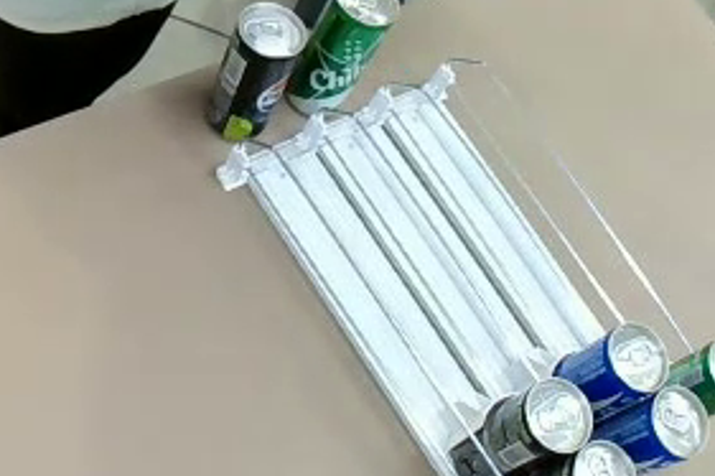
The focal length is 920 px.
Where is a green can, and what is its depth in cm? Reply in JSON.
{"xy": [360, 11], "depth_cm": 66.8}
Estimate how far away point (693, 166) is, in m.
0.929
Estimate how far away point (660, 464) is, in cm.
60.8
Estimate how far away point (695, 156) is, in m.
0.938
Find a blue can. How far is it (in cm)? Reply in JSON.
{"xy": [619, 372], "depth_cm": 59.9}
